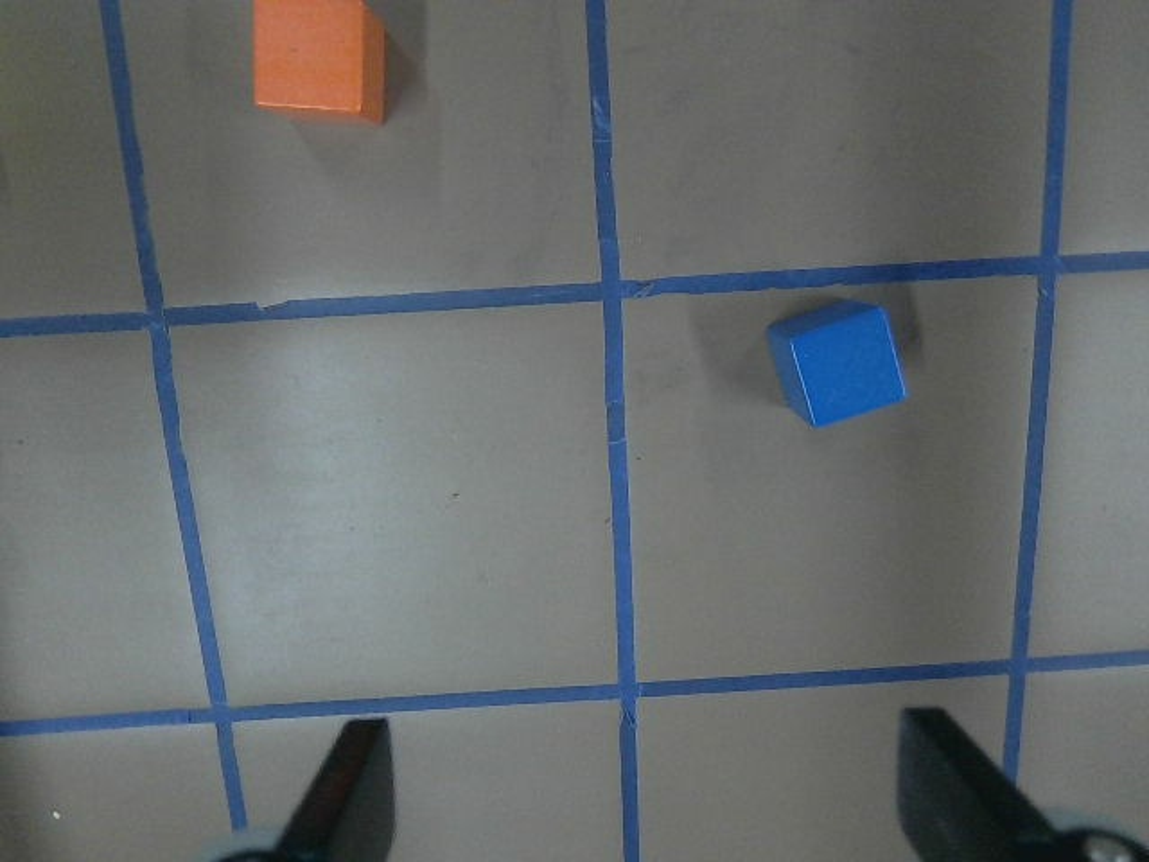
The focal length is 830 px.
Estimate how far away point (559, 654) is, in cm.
50.2
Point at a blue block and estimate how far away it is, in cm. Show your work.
Position in the image: (835, 354)
Edge pixels: (821, 309), (855, 415)
Size in the image = √((855 - 821)² + (415 - 309)²) = 111 px
Real size ≈ 5.8 cm
Depth = focal length × real size / size in the image = 830 × 5.8 / 111 = 43.4 cm
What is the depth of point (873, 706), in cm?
51.6
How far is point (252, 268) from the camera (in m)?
0.445
